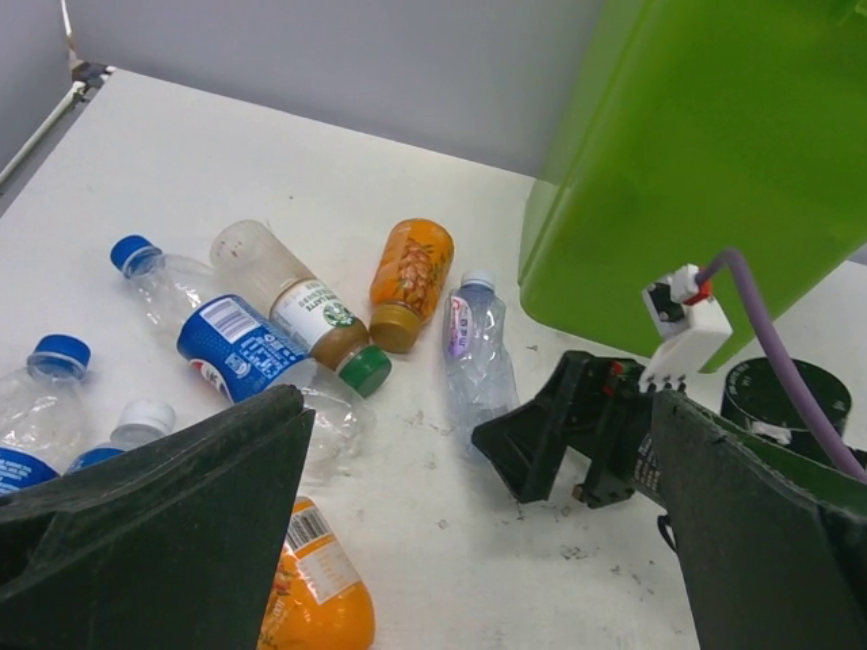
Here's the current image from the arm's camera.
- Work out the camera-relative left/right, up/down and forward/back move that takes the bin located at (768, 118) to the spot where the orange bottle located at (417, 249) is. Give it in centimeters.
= left: 24.9, then down: 7.3, then forward: 10.7
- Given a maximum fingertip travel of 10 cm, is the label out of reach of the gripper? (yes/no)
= yes
